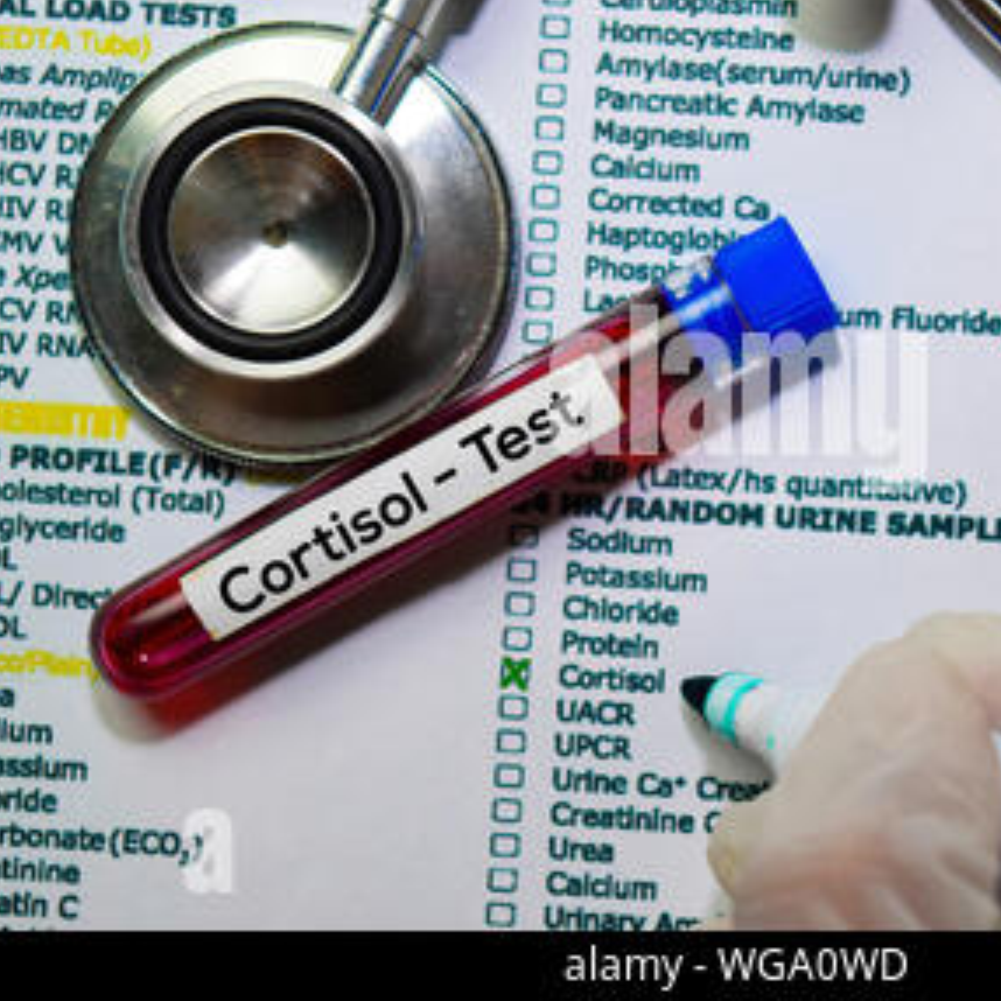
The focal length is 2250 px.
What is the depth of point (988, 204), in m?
0.240
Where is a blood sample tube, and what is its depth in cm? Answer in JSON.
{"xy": [456, 467], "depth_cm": 22.9}
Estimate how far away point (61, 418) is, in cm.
24.2
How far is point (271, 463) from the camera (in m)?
0.237
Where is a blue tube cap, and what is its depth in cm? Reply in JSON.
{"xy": [778, 285], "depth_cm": 23.0}
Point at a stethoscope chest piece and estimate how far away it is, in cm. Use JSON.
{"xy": [288, 250], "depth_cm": 23.3}
